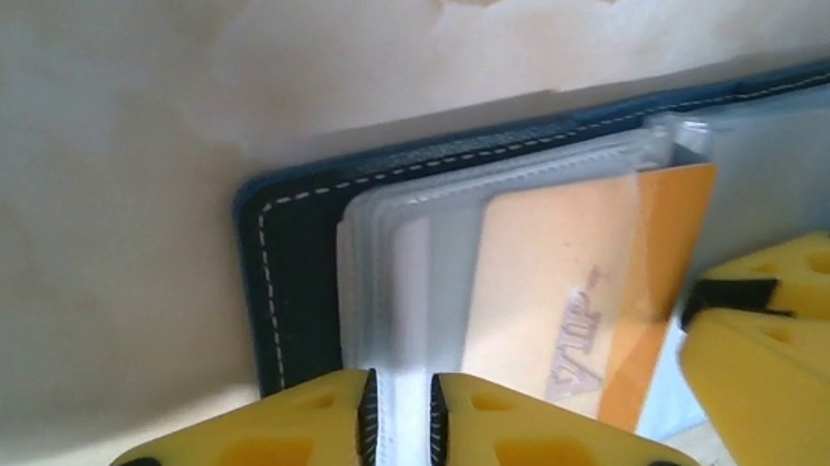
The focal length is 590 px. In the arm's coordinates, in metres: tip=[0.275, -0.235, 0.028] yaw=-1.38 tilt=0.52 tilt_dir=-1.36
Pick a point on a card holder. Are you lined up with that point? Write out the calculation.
Card holder: at (287, 209)
Spot straight below the gripper: (378, 363)
Error right in the image ≈ -0.012 m
Error up in the image ≈ 0.031 m
Image right, in the arm's axes = (cos(yaw), sin(yaw)) = (cos(-1.38), sin(-1.38)) = (0.190, -0.982)
Image up, in the arm's axes = (-sin(yaw), cos(yaw)) = (0.982, 0.190)
Move = error right × image right + error up × image up = -0.012 × (0.190, -0.982) + 0.031 × (0.982, 0.190) = (0.028, 0.018) m
New position = tip + move = (0.275, -0.235) + (0.028, 0.018) = (0.303, -0.217) m
Length of the move = √(0.028² + 0.018²) = 0.033 m
Lined up (within 0.02 m)? 0.033 ≥ 0.02, so no
